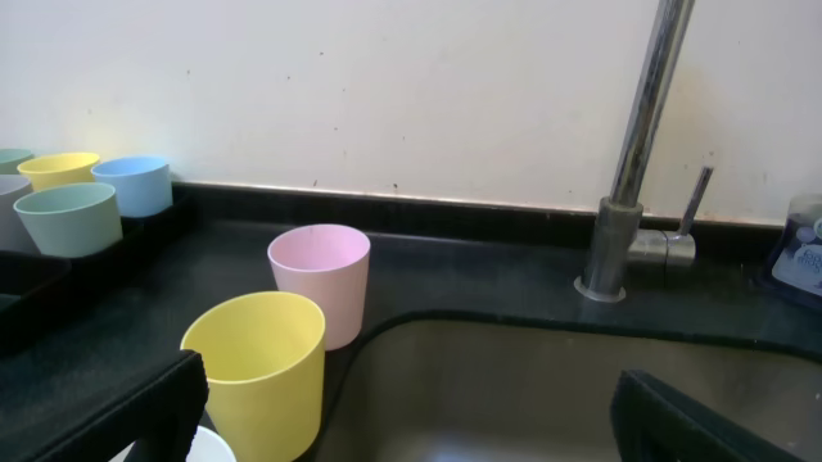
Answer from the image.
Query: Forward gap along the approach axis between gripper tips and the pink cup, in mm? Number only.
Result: 221
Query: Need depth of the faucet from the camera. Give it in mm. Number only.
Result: 363
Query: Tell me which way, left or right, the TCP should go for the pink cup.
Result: left
